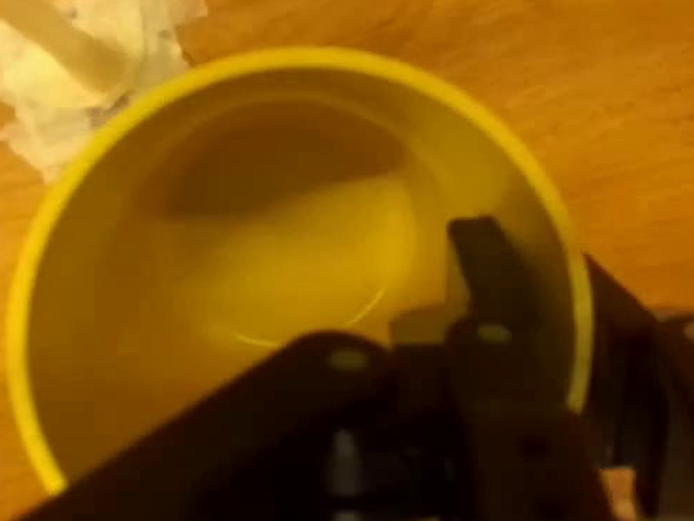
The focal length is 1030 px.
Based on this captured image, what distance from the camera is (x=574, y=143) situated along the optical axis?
223mm

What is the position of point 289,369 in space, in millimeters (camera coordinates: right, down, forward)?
(-7, 12, 119)

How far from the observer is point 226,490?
0.328 feet

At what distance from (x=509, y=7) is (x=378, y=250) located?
59mm

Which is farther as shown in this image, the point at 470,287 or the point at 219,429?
the point at 470,287

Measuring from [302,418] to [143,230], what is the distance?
0.294 ft

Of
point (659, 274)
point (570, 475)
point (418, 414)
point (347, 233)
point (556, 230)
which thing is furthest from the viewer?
point (659, 274)

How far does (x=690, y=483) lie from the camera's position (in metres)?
0.106

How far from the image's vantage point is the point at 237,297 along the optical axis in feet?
0.678

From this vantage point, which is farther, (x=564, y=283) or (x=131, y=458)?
(x=564, y=283)

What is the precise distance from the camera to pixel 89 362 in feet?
0.555

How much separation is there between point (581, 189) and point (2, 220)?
123 mm

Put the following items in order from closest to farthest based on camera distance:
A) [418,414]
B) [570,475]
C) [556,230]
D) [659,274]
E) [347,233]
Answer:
1. [570,475]
2. [418,414]
3. [556,230]
4. [347,233]
5. [659,274]

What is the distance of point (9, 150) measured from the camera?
210mm

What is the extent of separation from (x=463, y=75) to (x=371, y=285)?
49 millimetres

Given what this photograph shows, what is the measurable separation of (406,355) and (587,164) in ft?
0.352

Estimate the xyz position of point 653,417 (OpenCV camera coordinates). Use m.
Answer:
(0.034, 0.017, 0.119)

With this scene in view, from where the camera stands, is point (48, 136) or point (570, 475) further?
point (48, 136)

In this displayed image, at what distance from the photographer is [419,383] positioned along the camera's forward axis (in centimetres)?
12.7

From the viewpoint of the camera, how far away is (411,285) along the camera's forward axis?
211 millimetres

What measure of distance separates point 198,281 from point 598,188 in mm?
89

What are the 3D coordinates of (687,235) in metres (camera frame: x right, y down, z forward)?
(0.075, -0.006, 0.230)

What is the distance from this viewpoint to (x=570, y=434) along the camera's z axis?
102mm
